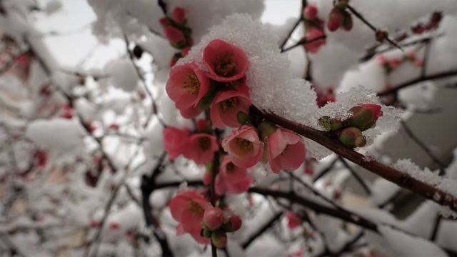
Question: Which is nearer to us in this shot, the small pink bud at x=352, y=138 or pixel x=191, y=93?
Answer: small pink bud at x=352, y=138

Question: What is the distance between the camera and the flower bud at x=365, y=116? Measure in centimeters.
Answer: 21.0

Question: The flower bud at x=365, y=116 to the small pink bud at x=352, y=138, how far? Measure in centimeters.
Answer: 1.5

Question: Determine the distance from pixel x=393, y=118 to pixel x=191, y=93. Measure in centimeters.
Answer: 12.7

